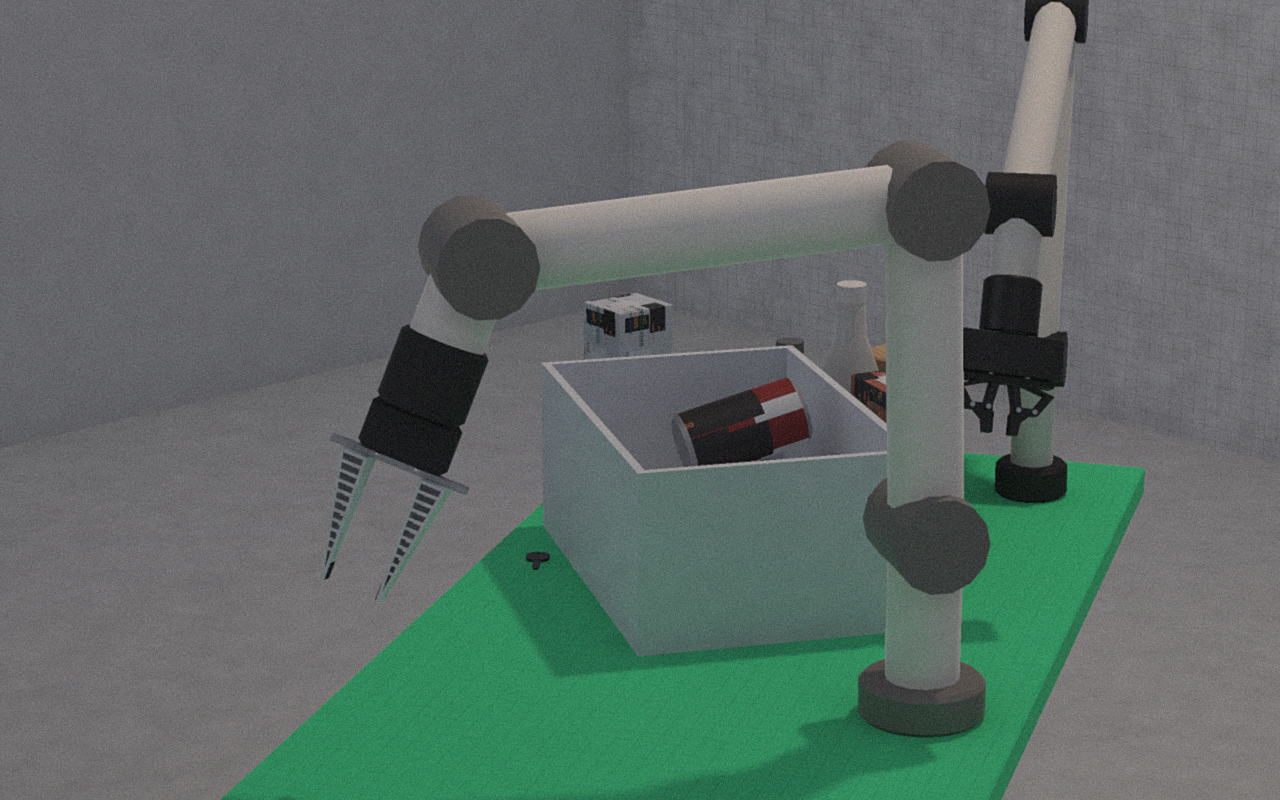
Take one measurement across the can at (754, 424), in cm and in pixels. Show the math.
True size ~ 12.9 cm
Edges: (677, 450), (806, 407)
Size in the image = sqrt((806 - 677)**2 + (450 - 407)**2) = 136 px
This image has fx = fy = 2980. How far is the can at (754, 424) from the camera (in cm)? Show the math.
Distance from the camera = focal length * true size / size in the image = 2980 * 12.9 / 136 = 282.7 cm
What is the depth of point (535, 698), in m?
2.547
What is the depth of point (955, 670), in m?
2.480
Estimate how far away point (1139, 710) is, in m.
4.254
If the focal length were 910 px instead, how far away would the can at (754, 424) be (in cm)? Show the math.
Distance from the camera = focal length * true size / size in the image = 910 * 12.9 / 136 = 86.3 cm
